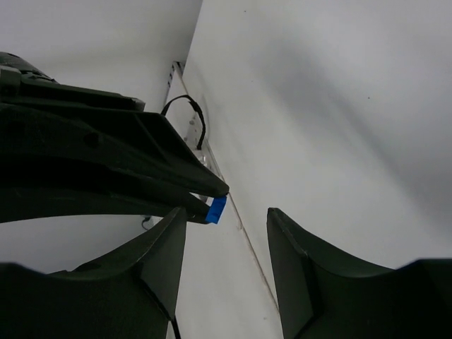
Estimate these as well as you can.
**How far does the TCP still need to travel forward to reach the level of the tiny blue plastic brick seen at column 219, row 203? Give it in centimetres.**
1.5 cm

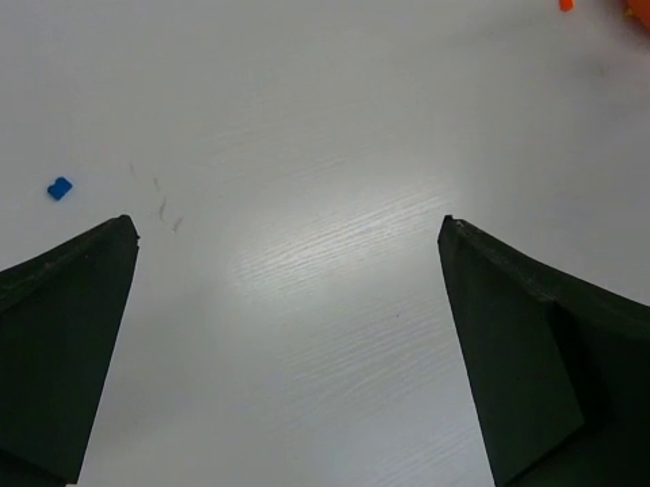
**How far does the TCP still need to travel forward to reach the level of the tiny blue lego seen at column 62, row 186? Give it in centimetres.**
16.5 cm

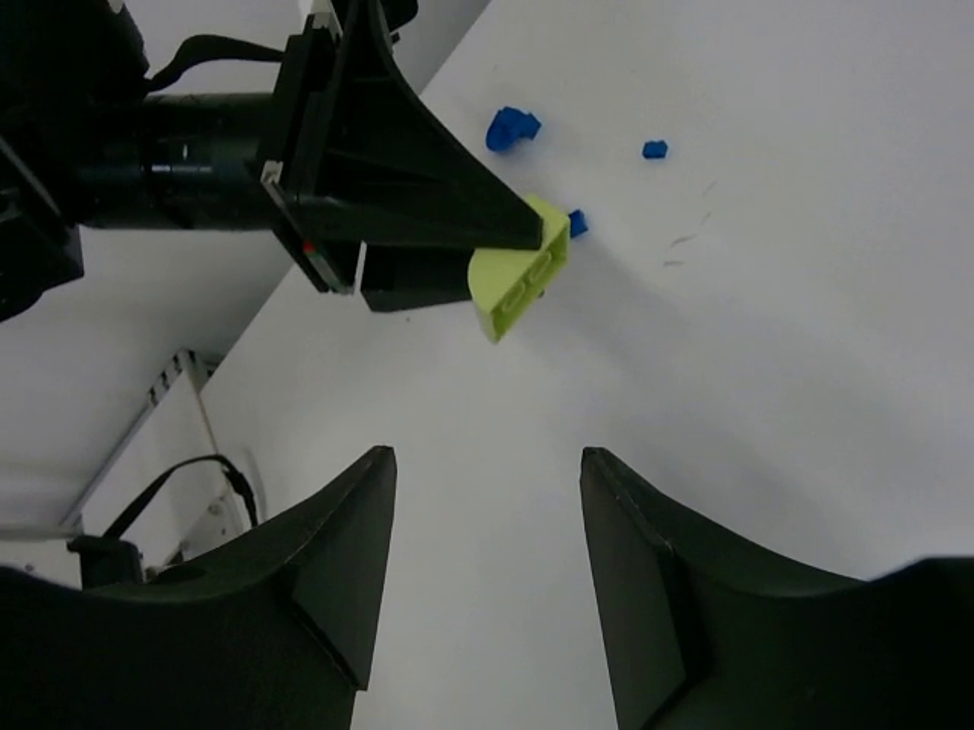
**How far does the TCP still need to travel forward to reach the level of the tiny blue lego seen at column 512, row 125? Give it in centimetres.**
40.8 cm

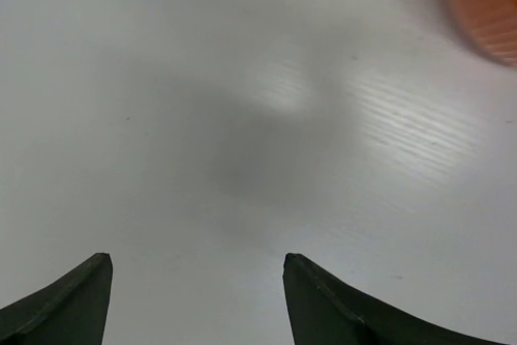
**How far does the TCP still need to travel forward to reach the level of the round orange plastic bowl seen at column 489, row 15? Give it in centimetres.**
14.2 cm

